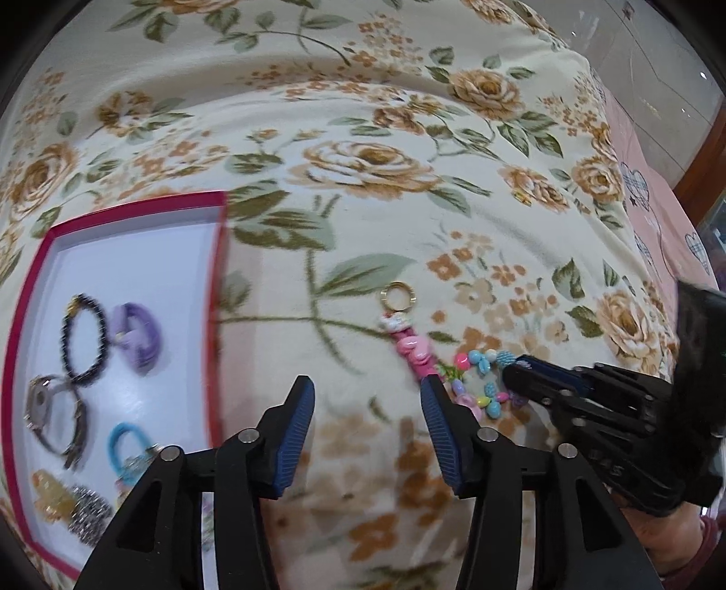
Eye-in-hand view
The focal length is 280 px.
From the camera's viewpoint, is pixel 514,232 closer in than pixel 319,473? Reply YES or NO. NO
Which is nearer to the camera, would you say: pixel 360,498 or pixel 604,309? pixel 360,498
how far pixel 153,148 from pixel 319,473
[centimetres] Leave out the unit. 40.9
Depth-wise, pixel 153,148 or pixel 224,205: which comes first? pixel 224,205
